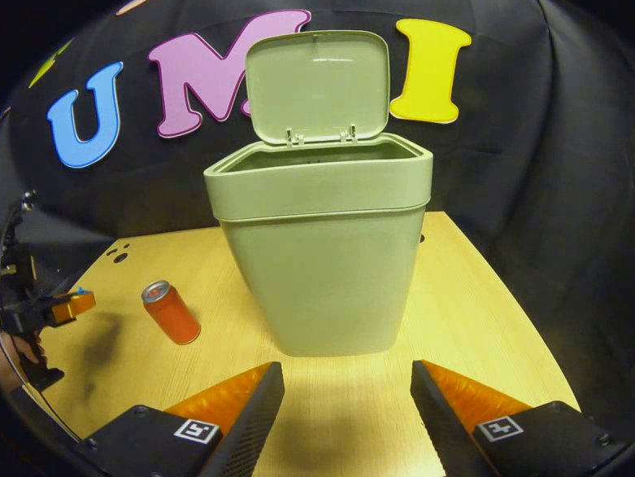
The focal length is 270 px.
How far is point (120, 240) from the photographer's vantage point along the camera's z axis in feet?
2.557

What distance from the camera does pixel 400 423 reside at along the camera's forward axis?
0.224m

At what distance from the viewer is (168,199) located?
2.105 feet

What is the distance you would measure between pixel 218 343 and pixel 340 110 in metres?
0.439

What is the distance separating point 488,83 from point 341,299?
620 mm

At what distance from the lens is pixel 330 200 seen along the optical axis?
197 millimetres

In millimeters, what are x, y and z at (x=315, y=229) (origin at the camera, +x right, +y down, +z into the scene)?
(-1, -8, 213)

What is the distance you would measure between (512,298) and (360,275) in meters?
0.354

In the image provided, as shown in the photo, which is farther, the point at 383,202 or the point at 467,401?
the point at 383,202

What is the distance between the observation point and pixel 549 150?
45.8 cm

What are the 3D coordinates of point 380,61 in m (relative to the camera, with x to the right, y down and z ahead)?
(0.076, -0.281, 0.276)

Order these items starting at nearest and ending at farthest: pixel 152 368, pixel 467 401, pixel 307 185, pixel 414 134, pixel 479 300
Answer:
pixel 467 401 < pixel 307 185 < pixel 152 368 < pixel 479 300 < pixel 414 134

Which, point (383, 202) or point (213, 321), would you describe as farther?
point (213, 321)

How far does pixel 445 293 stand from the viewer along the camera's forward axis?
16.43 inches

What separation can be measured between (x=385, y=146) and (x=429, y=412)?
1.107 ft

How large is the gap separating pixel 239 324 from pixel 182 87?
55.5 centimetres

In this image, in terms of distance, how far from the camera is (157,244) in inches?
27.94

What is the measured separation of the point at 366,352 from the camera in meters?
0.327

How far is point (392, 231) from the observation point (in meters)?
0.214

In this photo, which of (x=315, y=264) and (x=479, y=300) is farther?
(x=479, y=300)

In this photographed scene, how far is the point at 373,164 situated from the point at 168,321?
367mm

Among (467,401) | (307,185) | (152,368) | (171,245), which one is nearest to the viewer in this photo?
(467,401)

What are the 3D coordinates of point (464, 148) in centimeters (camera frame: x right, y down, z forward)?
(35.0, -25.9, 53.5)
